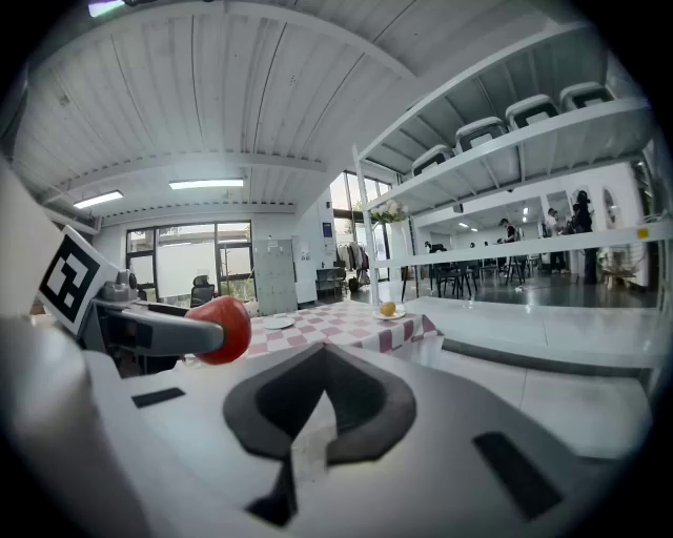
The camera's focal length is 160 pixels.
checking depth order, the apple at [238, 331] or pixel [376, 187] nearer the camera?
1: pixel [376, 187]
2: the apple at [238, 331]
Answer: 2
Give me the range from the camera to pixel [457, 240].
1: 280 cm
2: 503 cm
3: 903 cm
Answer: 2
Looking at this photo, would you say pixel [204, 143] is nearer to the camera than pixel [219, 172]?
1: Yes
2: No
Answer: 1
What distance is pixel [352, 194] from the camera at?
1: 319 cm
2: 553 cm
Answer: 2
